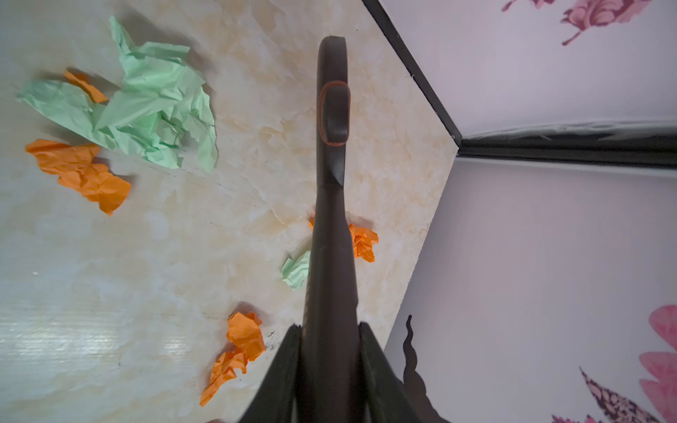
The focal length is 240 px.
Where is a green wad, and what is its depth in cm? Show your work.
Pixel: (153, 121)
Edge pixels: (108, 149), (152, 42)
Size in the image = √((152 − 108)² + (149 − 42)²) = 116 px
True size ≈ 7.9 cm
Depth = focal length × true size ÷ size in the image = 240 × 7.9 ÷ 116 = 16.3 cm
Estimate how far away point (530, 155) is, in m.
0.45
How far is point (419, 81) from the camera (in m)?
0.40
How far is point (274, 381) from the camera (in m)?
0.07
